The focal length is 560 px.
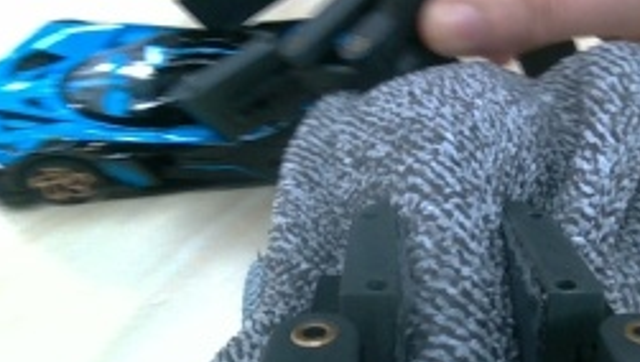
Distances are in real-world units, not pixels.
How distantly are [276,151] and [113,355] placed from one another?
8.1 cm

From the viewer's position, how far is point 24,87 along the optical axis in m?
0.198

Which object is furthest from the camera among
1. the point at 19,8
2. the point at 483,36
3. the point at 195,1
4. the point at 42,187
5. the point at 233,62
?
the point at 19,8

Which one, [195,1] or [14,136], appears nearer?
[14,136]

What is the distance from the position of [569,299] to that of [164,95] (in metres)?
0.159

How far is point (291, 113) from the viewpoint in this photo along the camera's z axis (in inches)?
6.98

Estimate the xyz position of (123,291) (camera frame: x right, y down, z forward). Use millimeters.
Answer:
(-60, 35, 179)

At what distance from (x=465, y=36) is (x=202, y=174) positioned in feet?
0.337

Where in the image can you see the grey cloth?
(490,146)

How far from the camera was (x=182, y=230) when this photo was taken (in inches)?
7.70

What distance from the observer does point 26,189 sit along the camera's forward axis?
0.613 feet

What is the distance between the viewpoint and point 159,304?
178mm

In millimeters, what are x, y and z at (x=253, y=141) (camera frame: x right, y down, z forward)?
(-22, -13, 192)

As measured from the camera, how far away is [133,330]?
17.2 centimetres

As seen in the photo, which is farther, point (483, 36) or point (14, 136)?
point (14, 136)

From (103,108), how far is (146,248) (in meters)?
0.048

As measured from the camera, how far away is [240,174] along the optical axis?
0.659 ft

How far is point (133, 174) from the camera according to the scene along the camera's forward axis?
19.0 centimetres
